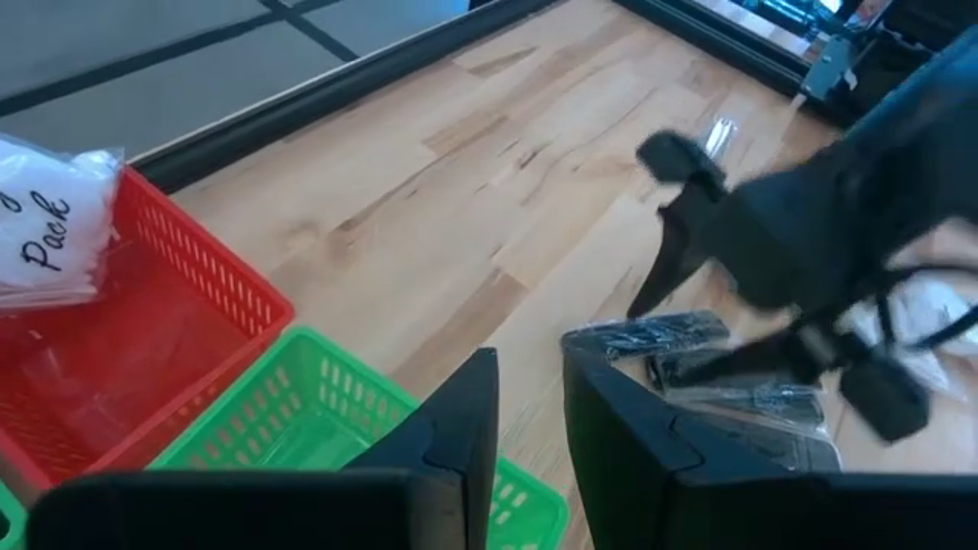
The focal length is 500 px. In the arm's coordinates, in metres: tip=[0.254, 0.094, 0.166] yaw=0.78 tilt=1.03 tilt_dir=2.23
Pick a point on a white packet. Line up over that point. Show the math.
White packet: pixel (55, 214)
Where the gripper would land: (446, 535)
Offset right in the picture ≈ -0.199 m
Offset up in the picture ≈ 0.113 m
Picture right, in the arm's axes = (cos(yaw), sin(yaw)) = (cos(0.78), sin(0.78)) = (0.711, 0.703)
Picture up, in the arm's axes = (-sin(yaw), cos(yaw)) = (-0.703, 0.711)
Move = offset right × picture right + offset up × picture up = -0.199 × (0.711, 0.703) + 0.113 × (-0.703, 0.711) = (-0.221, -0.060) m
New position = tip + move = (0.254, 0.094) + (-0.221, -0.060) = (0.033, 0.034) m
Distance to move = √((-0.221)² + (-0.060)²) = 0.229 m
Lined up before moving (within 0.02 m)? 0.229 ≥ 0.02, so no
